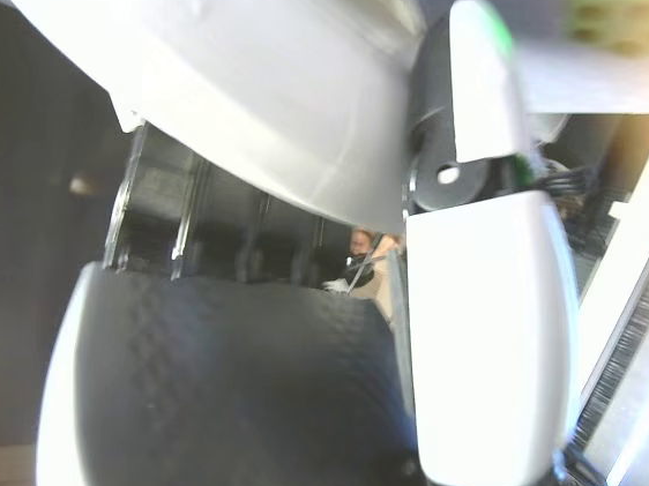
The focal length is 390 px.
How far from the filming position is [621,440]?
14.93 inches

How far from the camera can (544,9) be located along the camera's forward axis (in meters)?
0.185

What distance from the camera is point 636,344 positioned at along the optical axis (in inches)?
15.35

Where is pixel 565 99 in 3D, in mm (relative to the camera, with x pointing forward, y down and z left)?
(283, -107, -179)

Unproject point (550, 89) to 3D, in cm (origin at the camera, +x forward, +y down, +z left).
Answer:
(27.2, -11.0, -16.1)

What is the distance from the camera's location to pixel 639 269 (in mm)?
409

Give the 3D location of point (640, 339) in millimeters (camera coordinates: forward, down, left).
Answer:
(389, 104, -341)

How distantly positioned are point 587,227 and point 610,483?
1.510 m

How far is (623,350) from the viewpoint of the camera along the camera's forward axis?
401mm

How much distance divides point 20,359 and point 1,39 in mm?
683

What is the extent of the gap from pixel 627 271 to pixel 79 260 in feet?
3.458

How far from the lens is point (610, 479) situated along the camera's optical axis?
0.379 m

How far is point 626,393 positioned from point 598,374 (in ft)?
0.110

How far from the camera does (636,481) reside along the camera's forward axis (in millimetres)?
359

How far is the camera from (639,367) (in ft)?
1.255

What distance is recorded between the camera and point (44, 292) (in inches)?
34.91
